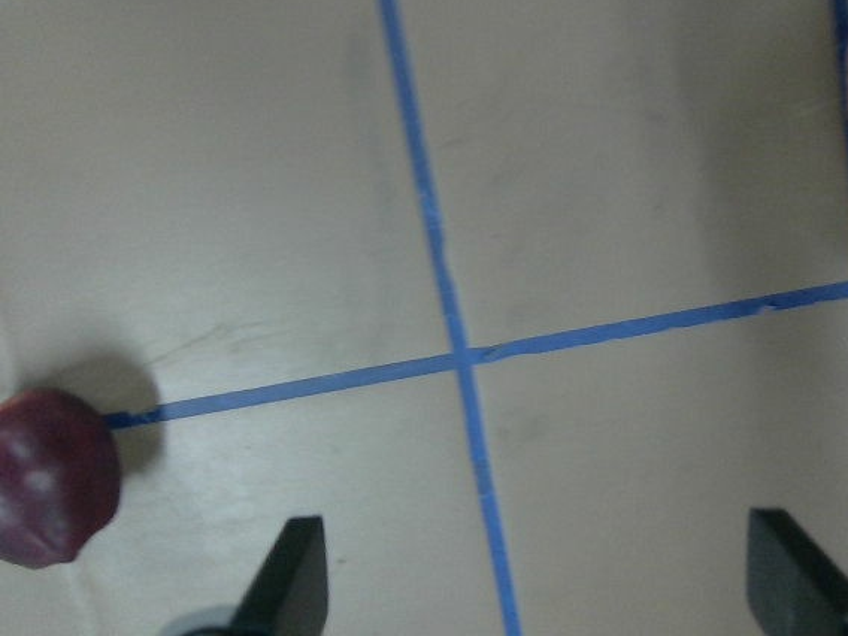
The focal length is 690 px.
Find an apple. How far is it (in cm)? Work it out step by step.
Pixel: (61, 478)
Edges: (60, 390), (60, 562)
Size in pixels = 562 - 390 = 172 px
True size ≈ 8.7 cm
Distance from the camera = focal length · true size / size in pixels = 690 · 8.7 / 172 = 34.9 cm
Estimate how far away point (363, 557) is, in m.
0.408
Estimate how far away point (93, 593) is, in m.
0.407
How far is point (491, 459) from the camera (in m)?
0.401
